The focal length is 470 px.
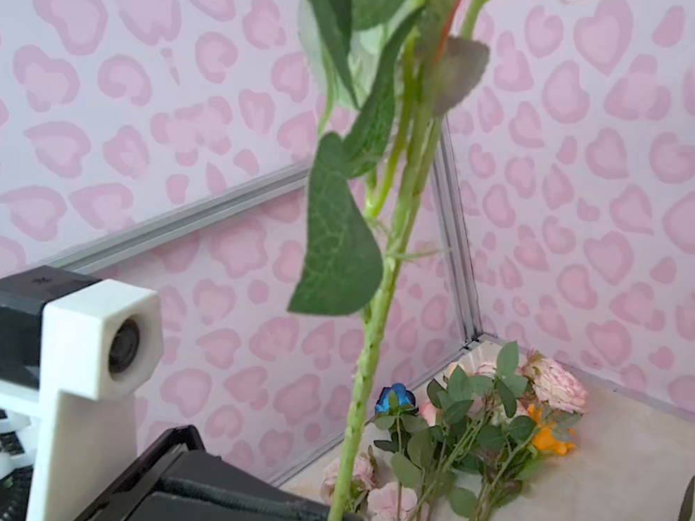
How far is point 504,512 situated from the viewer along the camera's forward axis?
0.542 m

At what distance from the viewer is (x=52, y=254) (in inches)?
23.56

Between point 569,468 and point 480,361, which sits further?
point 480,361

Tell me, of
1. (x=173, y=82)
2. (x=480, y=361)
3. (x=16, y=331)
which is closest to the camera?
(x=16, y=331)

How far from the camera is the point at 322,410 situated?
0.825m

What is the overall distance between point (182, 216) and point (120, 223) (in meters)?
0.078

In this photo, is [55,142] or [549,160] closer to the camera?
[55,142]

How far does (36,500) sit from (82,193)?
1.755ft

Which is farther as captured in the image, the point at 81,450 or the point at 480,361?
the point at 480,361

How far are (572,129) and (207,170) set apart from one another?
0.499 meters

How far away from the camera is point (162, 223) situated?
62.9 cm

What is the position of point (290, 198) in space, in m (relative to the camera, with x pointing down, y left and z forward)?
(-0.085, 0.084, 0.742)

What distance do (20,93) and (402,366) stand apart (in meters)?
0.685

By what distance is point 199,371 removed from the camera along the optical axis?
2.330ft

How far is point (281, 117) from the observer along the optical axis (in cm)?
71.8

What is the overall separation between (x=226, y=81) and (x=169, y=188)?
15.7 cm

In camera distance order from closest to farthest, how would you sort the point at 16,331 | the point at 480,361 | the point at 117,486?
the point at 16,331
the point at 117,486
the point at 480,361

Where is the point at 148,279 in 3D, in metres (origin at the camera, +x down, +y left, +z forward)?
(0.028, 0.269, 0.660)

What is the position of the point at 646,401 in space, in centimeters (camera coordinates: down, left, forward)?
(19.2, -43.3, 64.3)

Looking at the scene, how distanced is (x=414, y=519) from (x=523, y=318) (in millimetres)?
417

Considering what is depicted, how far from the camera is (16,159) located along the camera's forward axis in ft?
1.890

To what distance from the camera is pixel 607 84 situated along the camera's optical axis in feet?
1.889

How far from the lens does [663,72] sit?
52.0cm
